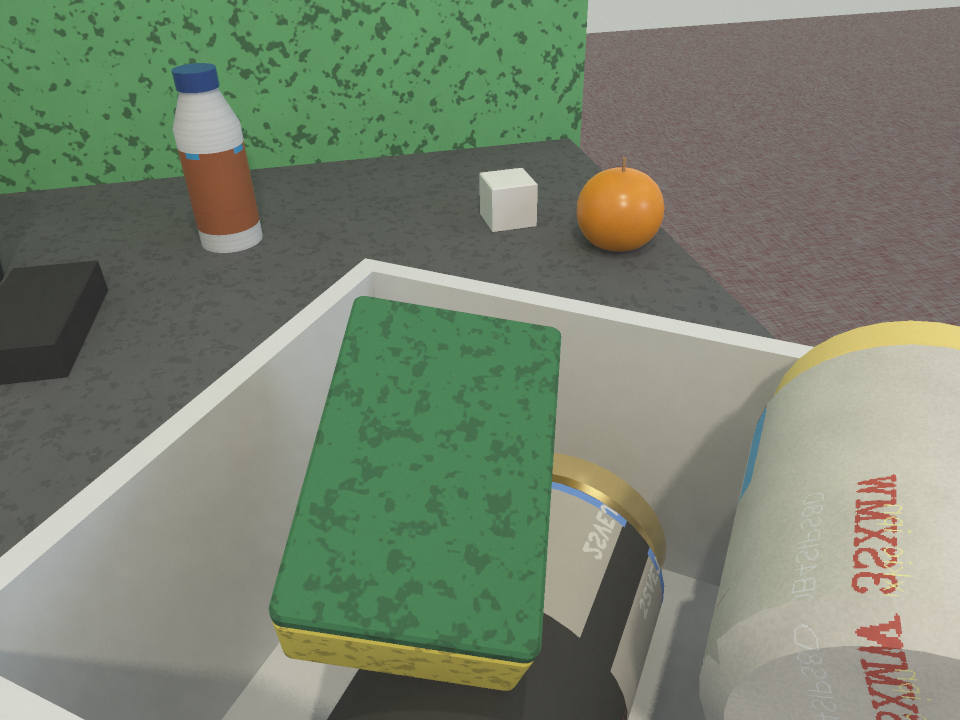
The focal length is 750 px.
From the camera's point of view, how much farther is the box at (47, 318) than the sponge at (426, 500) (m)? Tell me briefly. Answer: Looks like 0.277 meters.
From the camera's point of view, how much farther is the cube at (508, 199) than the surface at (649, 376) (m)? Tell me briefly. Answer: Looks like 0.320 meters.
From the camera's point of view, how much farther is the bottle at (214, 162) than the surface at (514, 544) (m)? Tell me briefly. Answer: Looks like 0.366 meters.
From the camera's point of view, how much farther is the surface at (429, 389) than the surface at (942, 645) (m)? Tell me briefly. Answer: Looks like 0.076 meters.
